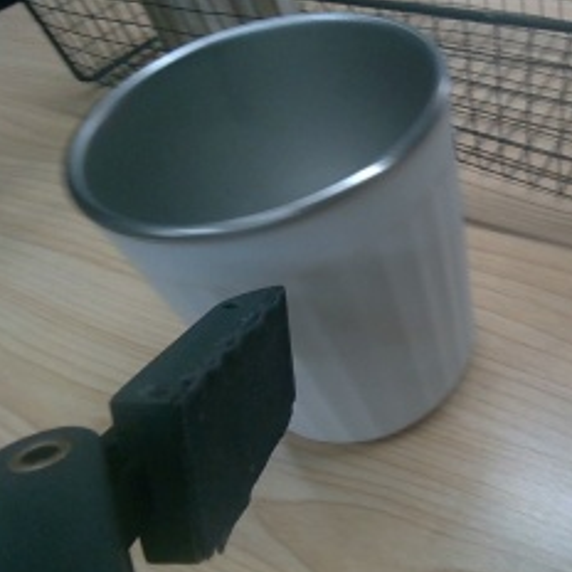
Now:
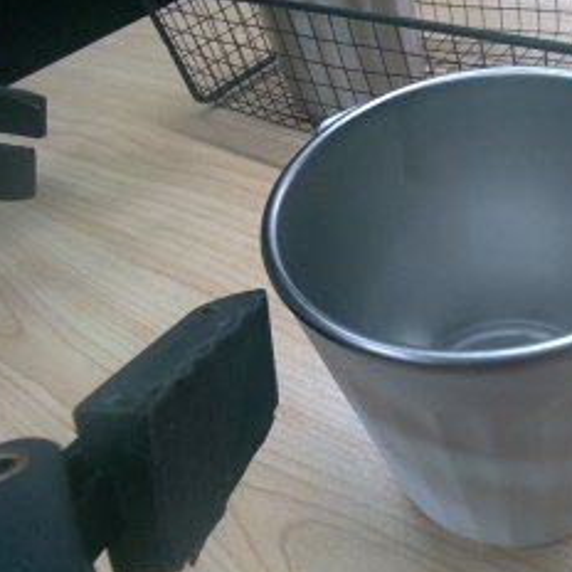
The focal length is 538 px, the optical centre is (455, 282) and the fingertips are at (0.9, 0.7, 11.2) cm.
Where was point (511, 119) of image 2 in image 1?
[318, 61]
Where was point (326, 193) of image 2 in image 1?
[149, 132]
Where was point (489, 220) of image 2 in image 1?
[301, 156]
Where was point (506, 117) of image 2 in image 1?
[314, 59]
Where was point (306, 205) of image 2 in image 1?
[126, 142]
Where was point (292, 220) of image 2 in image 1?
[107, 155]
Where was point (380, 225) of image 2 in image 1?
[216, 165]
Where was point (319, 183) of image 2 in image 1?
[139, 122]
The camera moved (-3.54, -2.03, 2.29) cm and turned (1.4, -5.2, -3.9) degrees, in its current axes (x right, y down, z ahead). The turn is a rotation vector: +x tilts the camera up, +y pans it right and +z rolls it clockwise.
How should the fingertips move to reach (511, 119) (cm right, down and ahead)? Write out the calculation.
Same point in image 1: (318, 61)
Lens distortion: small
Without the rotation = (318, 61) rotated by (-1.4, 5.2, 3.9) degrees = (384, 73)
Shift in x = 384 - 511 = -127 px
Pixels from centre = 384 - 455 = -71 px
Depth = (focal length * move right - pixels from centre * move ahead) / shift = (538 * (-3.54) - (-71) * 2.29) / (-127) = (-1904.52 - (-162.59)) / (-127) = -1741.93 / (-127) = 13.7 cm
Right of the camera = (x - centre x) * depth / focal length = (511 - 455) * 13.7 / 538 = 1.4 cm
Down from the camera = (y - centre y) * depth / focal length = (119 - 282) * 13.7 / 538 = -4.2 cm
From the fingertips = (right, down, depth) - fingertips = (1.4, -4.2, 13.7) - (0.9, 0.7, 11.2) = (0.5, -4.9, 2.5) cm
Between the fingers? no
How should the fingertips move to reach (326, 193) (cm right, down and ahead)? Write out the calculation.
Same point in image 1: (149, 132)
Lens distortion: small
Without the rotation = (149, 132) rotated by (-1.4, 5.2, 3.9) degrees = (222, 135)
Shift in x = 222 - 326 = -104 px
Pixels from centre = 222 - 455 = -233 px
Depth = (focal length * move right - pixels from centre * move ahead) / shift = (538 * (-3.54) - (-233) * 2.29) / (-104) = (-1904.52 - (-533.57)) / (-104) = -1370.95 / (-104) = 13.2 cm
Right of the camera = (x - centre x) * depth / focal length = (326 - 455) * 13.2 / 538 = -3.2 cm
Down from the camera = (y - centre y) * depth / focal length = (193 - 282) * 13.2 / 538 = -2.2 cm
From the fingertips = (right, down, depth) - fingertips = (-3.2, -2.2, 13.2) - (0.9, 0.7, 11.2) = (-4.1, -2.9, 2.0) cm
Between the fingers? no
